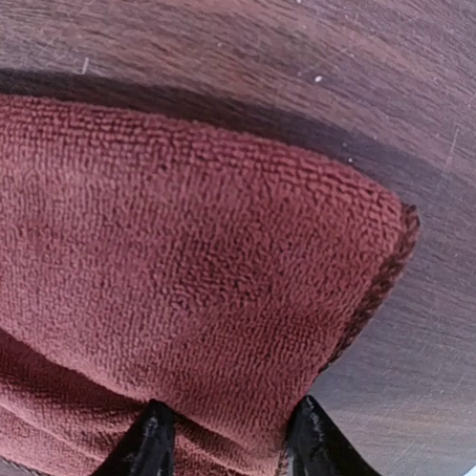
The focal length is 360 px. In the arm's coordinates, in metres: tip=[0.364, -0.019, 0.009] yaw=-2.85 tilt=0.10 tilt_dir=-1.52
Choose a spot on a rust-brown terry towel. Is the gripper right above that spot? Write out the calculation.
Rust-brown terry towel: pixel (93, 261)
Where the gripper would land: (232, 413)
Offset right in the picture ~ -0.028 m
Offset up in the picture ~ 0.051 m
Picture right, in the arm's axes = (cos(yaw), sin(yaw)) = (cos(-2.85), sin(-2.85)) = (-0.958, -0.287)
Picture up, in the arm's axes = (-sin(yaw), cos(yaw)) = (0.287, -0.958)
Move = offset right * picture right + offset up * picture up = -0.028 * (-0.958, -0.287) + 0.051 * (0.287, -0.958) = (0.041, -0.041) m
Target = tip + move = (0.364, -0.019) + (0.041, -0.041) = (0.405, -0.060) m
Distance to move = sqrt(0.041**2 + (-0.041)**2) = 0.058 m
Lined up (within 0.02 m)? 0.058 >= 0.02, so no
